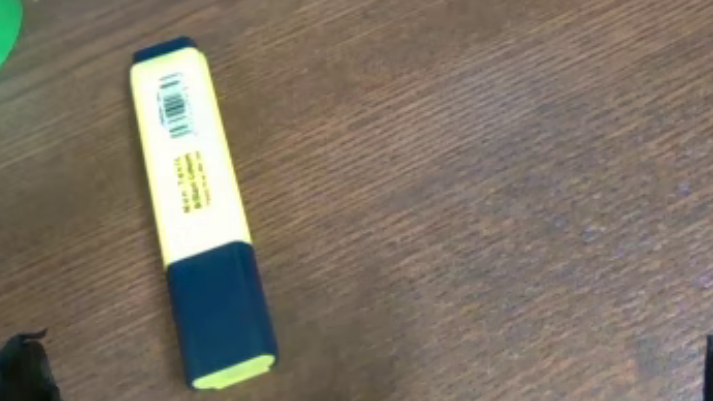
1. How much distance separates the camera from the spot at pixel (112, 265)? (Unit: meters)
Approximately 0.209 m
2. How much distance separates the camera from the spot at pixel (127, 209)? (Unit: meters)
Approximately 0.217 m
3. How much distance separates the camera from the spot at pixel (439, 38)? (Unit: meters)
Approximately 0.230 m
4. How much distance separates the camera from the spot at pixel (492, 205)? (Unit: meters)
Approximately 0.202 m
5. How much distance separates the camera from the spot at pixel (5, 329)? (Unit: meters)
Approximately 0.205 m
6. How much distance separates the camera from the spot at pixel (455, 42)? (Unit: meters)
Approximately 0.229 m
